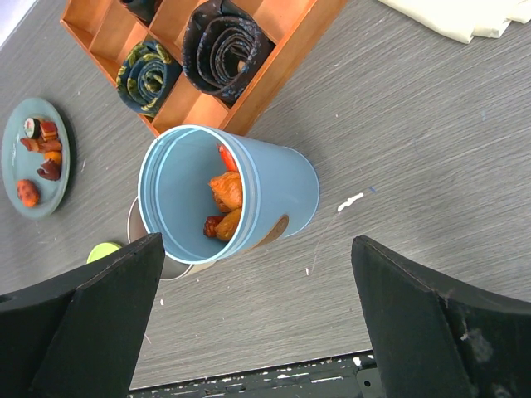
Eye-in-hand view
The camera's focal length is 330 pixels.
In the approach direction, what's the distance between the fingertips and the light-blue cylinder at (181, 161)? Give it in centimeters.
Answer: 13.0 centimeters
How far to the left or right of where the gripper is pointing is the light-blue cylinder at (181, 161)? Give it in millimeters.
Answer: 68 millimeters left
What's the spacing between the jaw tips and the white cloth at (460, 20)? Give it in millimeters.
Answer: 272 millimeters
